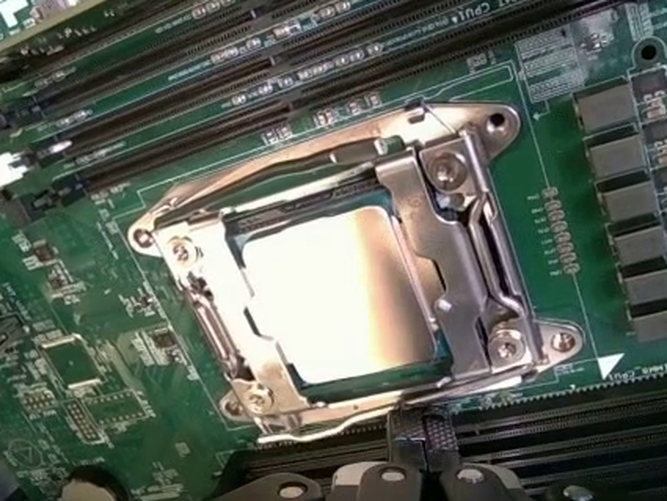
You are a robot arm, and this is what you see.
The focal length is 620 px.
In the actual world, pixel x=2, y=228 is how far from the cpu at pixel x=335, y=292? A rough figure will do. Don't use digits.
ten centimetres
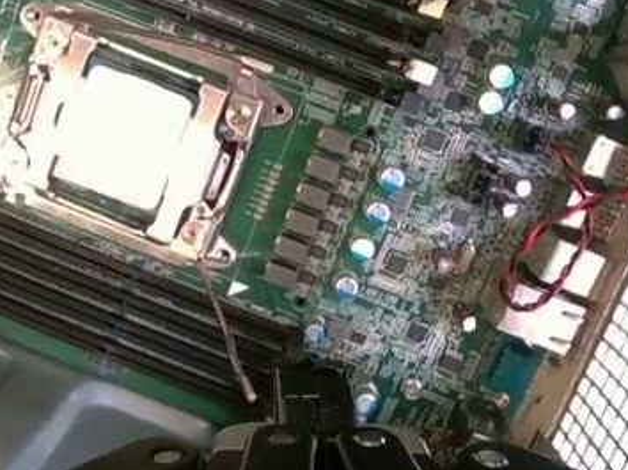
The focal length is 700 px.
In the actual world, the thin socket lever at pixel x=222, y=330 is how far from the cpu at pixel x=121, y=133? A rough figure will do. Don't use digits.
eight centimetres
